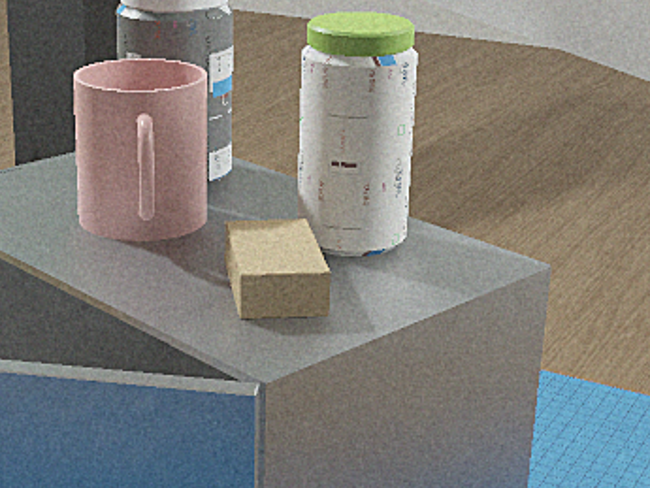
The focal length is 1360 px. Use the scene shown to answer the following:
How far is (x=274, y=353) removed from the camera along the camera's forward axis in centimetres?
76.2

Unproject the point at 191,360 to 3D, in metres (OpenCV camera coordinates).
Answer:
(-0.118, 0.104, 1.200)

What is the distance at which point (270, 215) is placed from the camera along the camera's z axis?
0.97m

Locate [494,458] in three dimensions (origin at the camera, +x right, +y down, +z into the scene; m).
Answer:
(0.112, 0.143, 0.914)

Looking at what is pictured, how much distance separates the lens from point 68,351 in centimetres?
114.4

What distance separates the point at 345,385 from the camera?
776 millimetres

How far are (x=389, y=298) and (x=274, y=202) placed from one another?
18.7cm

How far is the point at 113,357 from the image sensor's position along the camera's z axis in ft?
3.88

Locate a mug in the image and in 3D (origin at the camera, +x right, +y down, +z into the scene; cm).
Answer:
(142, 147), at (-11.6, -6.1, 86.1)

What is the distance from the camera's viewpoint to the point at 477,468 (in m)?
0.90

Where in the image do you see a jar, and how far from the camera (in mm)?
(357, 130), 866 mm

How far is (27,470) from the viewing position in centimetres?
75.0

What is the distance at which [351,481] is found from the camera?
0.81 metres

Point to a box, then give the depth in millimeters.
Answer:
[276,268], 803 millimeters
